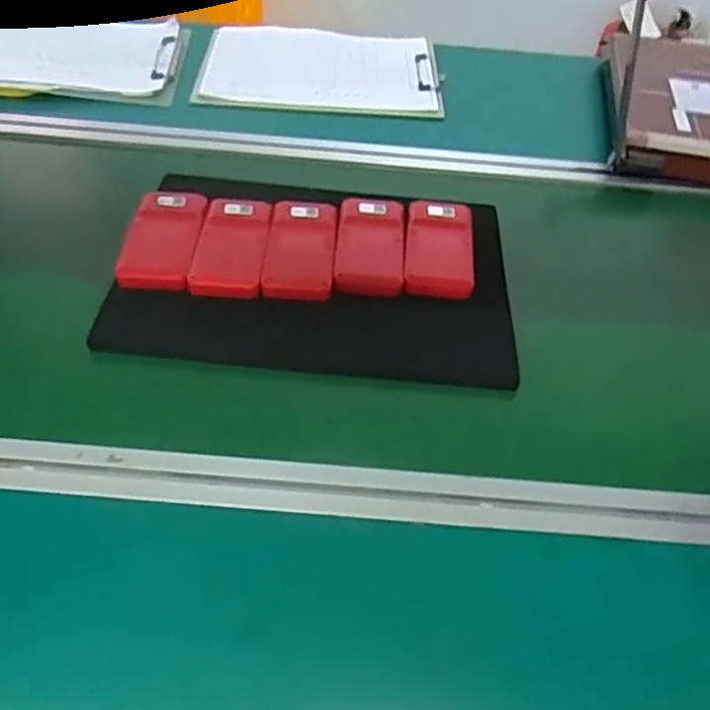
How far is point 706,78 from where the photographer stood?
840 mm

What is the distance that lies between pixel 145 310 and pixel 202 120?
318mm

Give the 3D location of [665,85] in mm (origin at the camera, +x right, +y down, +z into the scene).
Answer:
(380, -331, 832)

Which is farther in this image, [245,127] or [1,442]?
[245,127]

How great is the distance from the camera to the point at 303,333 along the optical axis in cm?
64.6

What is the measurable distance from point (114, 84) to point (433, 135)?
0.38 meters

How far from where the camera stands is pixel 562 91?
931 mm

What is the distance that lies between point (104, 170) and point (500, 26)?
1.61 m

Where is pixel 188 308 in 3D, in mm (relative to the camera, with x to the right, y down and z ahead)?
(-145, -41, 591)

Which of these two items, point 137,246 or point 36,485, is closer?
point 36,485

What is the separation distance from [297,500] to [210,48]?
2.114 ft

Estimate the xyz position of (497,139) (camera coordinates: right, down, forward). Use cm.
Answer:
(17.3, -26.1, 82.2)

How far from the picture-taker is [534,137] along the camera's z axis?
83.3 centimetres

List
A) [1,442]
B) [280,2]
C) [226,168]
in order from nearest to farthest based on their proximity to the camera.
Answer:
[1,442], [226,168], [280,2]

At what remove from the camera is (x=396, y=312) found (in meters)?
0.66

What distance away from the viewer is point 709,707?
46.2 centimetres

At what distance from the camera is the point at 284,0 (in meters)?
1.95

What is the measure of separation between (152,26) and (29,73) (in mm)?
178

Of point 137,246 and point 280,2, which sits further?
point 280,2

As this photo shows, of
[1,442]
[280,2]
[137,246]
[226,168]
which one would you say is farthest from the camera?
[280,2]

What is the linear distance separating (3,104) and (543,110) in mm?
655

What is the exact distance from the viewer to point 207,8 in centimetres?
145.0

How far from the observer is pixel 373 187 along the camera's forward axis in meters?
0.74
